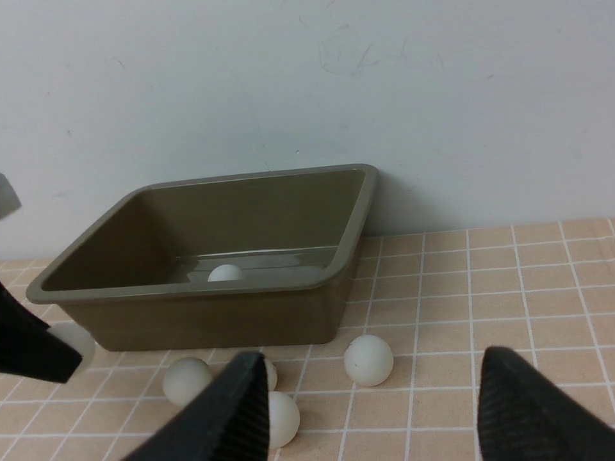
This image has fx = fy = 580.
When grasped by the same hand, would the plain ball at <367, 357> stick out further from the fingers than the smooth plastic box at <273, 223>? -> no
If someone wrote a plus sign in front of their answer for the length of the smooth plastic box at <273, 223> minus the length of the plain ball, did they err? -> no
